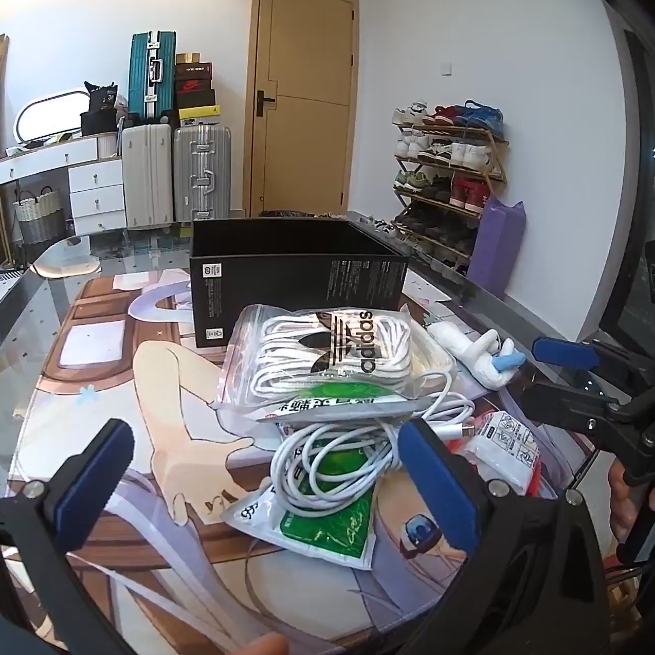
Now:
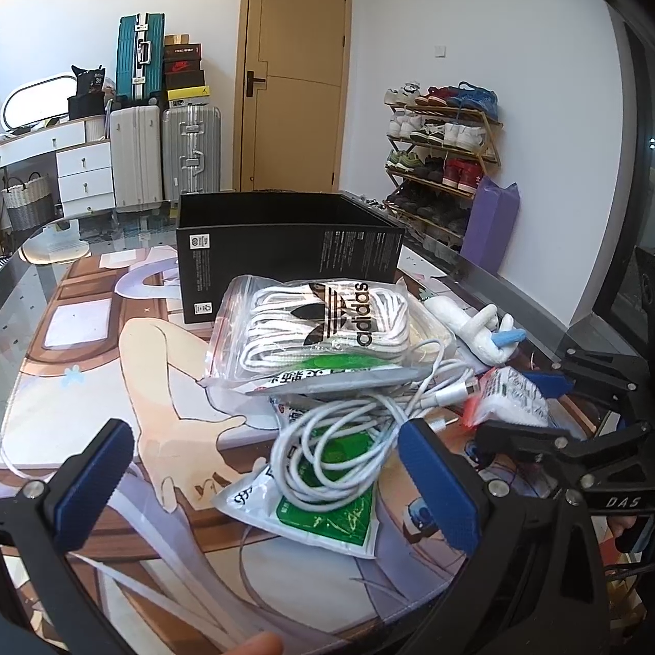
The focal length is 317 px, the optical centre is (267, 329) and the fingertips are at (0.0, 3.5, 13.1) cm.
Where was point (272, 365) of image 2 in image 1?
[280, 391]
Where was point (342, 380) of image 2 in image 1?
[347, 410]
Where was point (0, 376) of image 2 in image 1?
[8, 387]
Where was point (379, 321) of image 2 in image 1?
[382, 348]
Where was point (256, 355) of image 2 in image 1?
[265, 382]
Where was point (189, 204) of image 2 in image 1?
[202, 232]
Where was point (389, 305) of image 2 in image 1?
[393, 332]
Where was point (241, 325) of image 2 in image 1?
[251, 353]
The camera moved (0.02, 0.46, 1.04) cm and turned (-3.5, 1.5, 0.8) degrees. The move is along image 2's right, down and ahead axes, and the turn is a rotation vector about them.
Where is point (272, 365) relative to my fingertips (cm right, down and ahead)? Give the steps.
Match in image 1: (280, 391)
Lens distortion: small
Corrected for the turn = (280, 391) rotated by (3.5, -1.5, -0.8) degrees = (272, 371)
Shift in y = 371 - 365 = 6 px, too small to triangulate
Estimated depth ~ 16.2 cm
Right of the camera = (x - centre x) * depth / focal length = (272 - 267) * 16.2 / 317 = 0.3 cm
Down from the camera = (y - centre y) * depth / focal length = (365 - 329) * 16.2 / 317 = 1.8 cm
Offset = (right, down, depth) - fingertips = (0.3, 1.8, 16.2) - (0.0, 3.5, 13.1) = (0.3, -1.7, 3.1) cm
Between the fingers? no
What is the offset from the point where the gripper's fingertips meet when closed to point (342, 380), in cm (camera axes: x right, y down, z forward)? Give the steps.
Match in image 1: (347, 410)
Lens distortion: small
Corrected for the turn = (347, 410) rotated by (3.5, -1.5, -0.8) degrees = (338, 388)
Shift in y = 388 - 380 = 8 px, too small to triangulate
Estimated depth ~ 13.3 cm
Right of the camera ~ 3.3 cm
Down from the camera ~ 2.2 cm
Offset = (right, down, depth) - fingertips = (3.3, 2.2, 13.3) - (0.0, 3.5, 13.1) = (3.3, -1.3, 0.2) cm
Between the fingers? maybe
